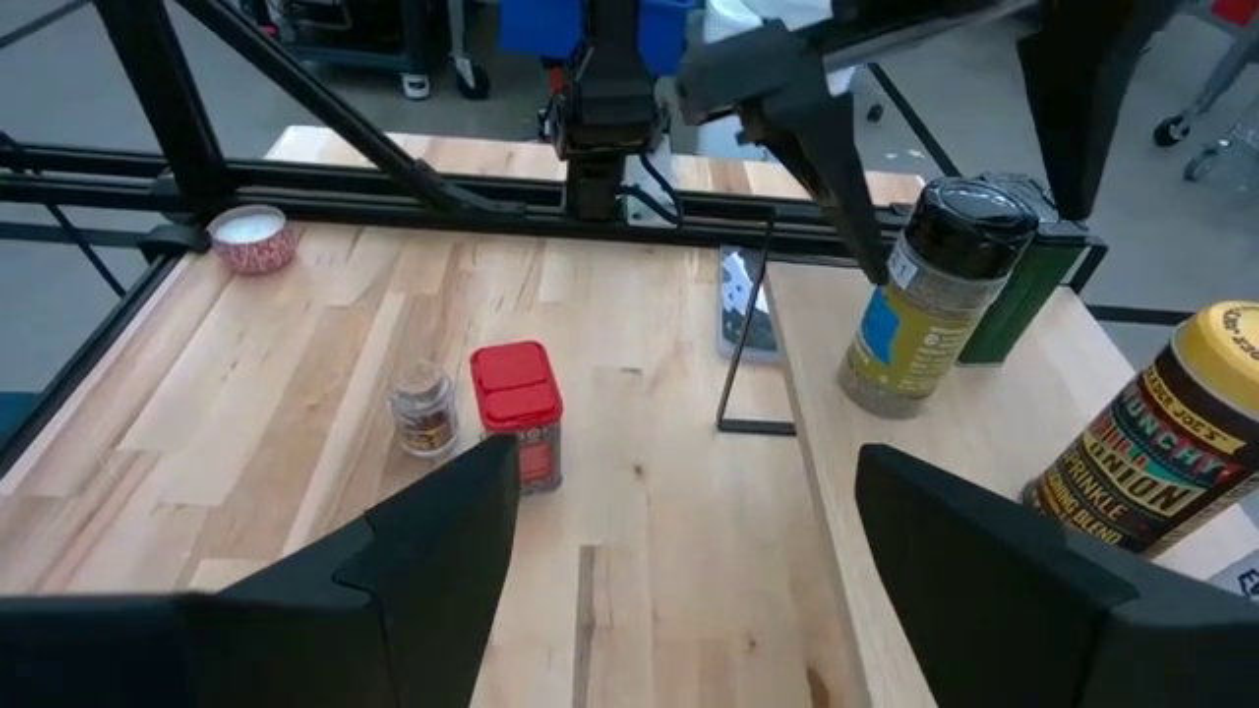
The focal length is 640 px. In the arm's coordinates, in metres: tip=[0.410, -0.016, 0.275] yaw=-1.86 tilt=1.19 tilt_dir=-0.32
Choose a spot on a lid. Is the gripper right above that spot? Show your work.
Lid: pixel (972, 225)
Spot straight below the gripper: below the picture
Offset right in the picture ≈ 0.117 m
Offset up in the picture ≈ 0.139 m
Picture right, in the arm's axes = (cos(yaw), sin(yaw)) = (cos(-1.86), sin(-1.86)) = (-0.285, -0.958)
Picture up, in the arm's axes = (-sin(yaw), cos(yaw)) = (0.958, -0.285)
Move = offset right * picture right + offset up * picture up = 0.117 * (-0.285, -0.958) + 0.139 * (0.958, -0.285) = (0.100, -0.152) m
New position = tip + move = (0.410, -0.016) + (0.100, -0.152) = (0.510, -0.168) m
Length of the move = sqrt(0.100^2 + (-0.152)^2) = 0.182 m
Lined up (within 0.02 m)? 0.182 >= 0.02, so no
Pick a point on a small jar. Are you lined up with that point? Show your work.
Small jar: pixel (421, 394)
Spot straight below the gripper: below the picture
Offset right in the picture ≈ -0.129 m
Offset up in the picture ≈ 0.212 m
Picture right, in the arm's axes = (cos(yaw), sin(yaw)) = (cos(-1.86), sin(-1.86)) = (-0.285, -0.958)
Picture up, in the arm's axes = (-sin(yaw), cos(yaw)) = (0.958, -0.285)
Move = offset right * picture right + offset up * picture up = -0.129 * (-0.285, -0.958) + 0.212 * (0.958, -0.285) = (0.240, 0.063) m
New position = tip + move = (0.410, -0.016) + (0.240, 0.063) = (0.650, 0.047) m
Length of the move = sqrt(0.240^2 + 0.063^2) = 0.248 m
Lined up (within 0.02 m)? 0.248 >= 0.02, so no
